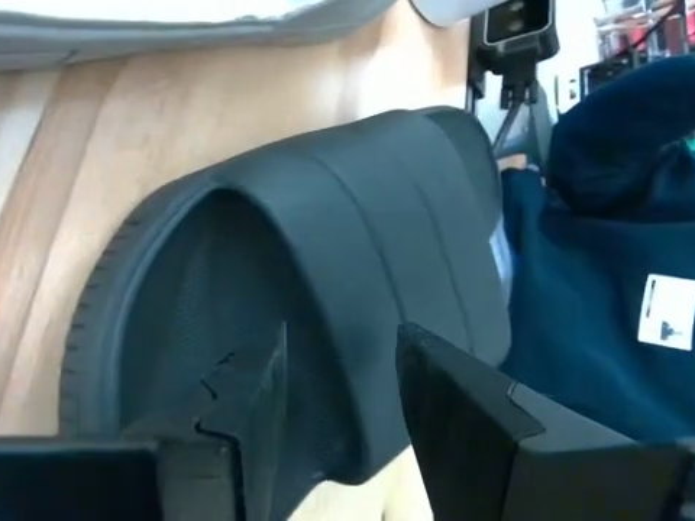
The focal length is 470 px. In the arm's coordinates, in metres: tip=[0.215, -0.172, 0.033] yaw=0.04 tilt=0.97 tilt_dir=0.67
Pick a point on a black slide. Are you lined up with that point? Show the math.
Black slide: at (314, 240)
Going straight down, the gripper lands at: (201, 345)
Gap right in the picture ~ -0.003 m
Gap up in the picture ~ 0.026 m
Picture right, in the arm's axes = (cos(yaw), sin(yaw)) = (cos(0.04), sin(0.04)) = (0.999, 0.040)
Picture up, in the arm's axes = (-sin(yaw), cos(yaw)) = (-0.040, 0.999)
Move = gap right * picture right + gap up * picture up = -0.003 * (0.999, 0.040) + 0.026 * (-0.040, 0.999) = (-0.004, 0.026) m
Target = tip + move = (0.215, -0.172) + (-0.004, 0.026) = (0.211, -0.146) m
Length of the move = sqrt((-0.004)**2 + 0.026**2) = 0.026 m
Lined up (within 0.02 m)? 0.026 >= 0.02, so no
